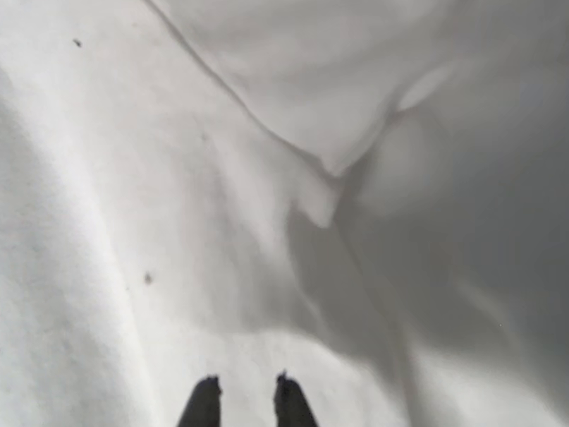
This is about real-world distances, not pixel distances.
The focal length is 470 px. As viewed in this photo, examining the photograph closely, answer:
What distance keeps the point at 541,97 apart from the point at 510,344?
4.9 centimetres

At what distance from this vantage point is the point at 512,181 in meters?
0.101

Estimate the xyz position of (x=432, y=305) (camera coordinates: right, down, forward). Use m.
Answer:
(0.032, 0.018, 0.111)

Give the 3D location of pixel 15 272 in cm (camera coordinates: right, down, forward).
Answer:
(-8.2, 1.6, 14.3)

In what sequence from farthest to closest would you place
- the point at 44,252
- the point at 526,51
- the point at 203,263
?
the point at 44,252 → the point at 203,263 → the point at 526,51

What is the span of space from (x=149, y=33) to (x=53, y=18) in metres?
0.030

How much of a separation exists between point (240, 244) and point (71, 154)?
52mm

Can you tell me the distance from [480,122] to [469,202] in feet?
0.053

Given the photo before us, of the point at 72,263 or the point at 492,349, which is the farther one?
the point at 72,263

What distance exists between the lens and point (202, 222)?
0.361 feet

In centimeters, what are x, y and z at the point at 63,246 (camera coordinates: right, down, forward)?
(-6.4, 0.8, 13.5)

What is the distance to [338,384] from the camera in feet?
0.381

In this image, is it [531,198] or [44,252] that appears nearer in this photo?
[531,198]

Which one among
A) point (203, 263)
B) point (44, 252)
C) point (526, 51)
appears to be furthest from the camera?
point (44, 252)

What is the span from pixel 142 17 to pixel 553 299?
0.335ft

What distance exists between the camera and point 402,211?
0.348 feet

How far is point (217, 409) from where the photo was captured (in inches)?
3.54

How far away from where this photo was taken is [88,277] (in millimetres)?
127

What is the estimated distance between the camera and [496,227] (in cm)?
10.4

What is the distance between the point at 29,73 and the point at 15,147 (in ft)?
0.072

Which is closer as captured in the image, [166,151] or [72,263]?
[166,151]

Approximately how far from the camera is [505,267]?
105mm

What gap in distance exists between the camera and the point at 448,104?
0.096 m
